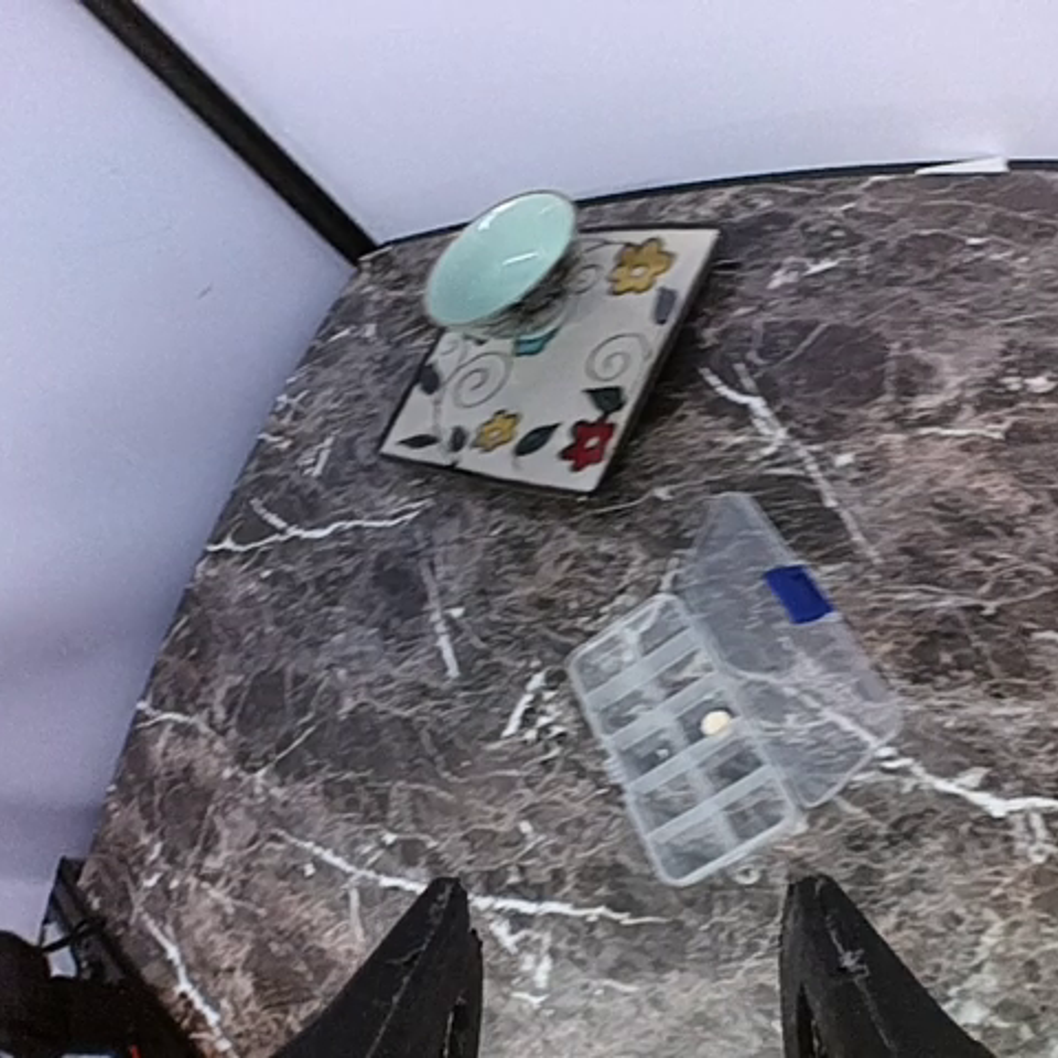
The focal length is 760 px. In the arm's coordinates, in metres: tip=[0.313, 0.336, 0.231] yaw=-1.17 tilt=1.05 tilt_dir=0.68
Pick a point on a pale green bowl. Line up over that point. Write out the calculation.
Pale green bowl: pixel (523, 296)
Going straight down, the gripper lands at: (872, 914)
Error right in the image ≈ -0.140 m
Error up in the image ≈ 0.339 m
Image right, in the arm's axes = (cos(yaw), sin(yaw)) = (cos(-1.17), sin(-1.17)) = (0.390, -0.921)
Image up, in the arm's axes = (-sin(yaw), cos(yaw)) = (0.921, 0.390)
Move = error right × image right + error up × image up = -0.140 × (0.390, -0.921) + 0.339 × (0.921, 0.390) = (0.258, 0.261) m
New position = tip + move = (0.313, 0.336) + (0.258, 0.261) = (0.571, 0.597) m
Distance to move = √(0.258² + 0.261²) = 0.367 m
Already lined up (within 0.02 m)? 0.367 ≥ 0.02, so no
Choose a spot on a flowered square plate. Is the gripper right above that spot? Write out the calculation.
Flowered square plate: pixel (532, 413)
Going straight down, the gripper lands at: (872, 914)
Error right in the image ≈ -0.167 m
Error up in the image ≈ 0.302 m
Image right, in the arm's axes = (cos(yaw), sin(yaw)) = (cos(-1.17), sin(-1.17)) = (0.390, -0.921)
Image up, in the arm's axes = (-sin(yaw), cos(yaw)) = (0.921, 0.390)
Move = error right × image right + error up × image up = -0.167 × (0.390, -0.921) + 0.302 × (0.921, 0.390) = (0.213, 0.272) m
New position = tip + move = (0.313, 0.336) + (0.213, 0.272) = (0.526, 0.608) m
Distance to move = √(0.213² + 0.272²) = 0.345 m
Lined up (within 0.02 m)? 0.345 ≥ 0.02, so no
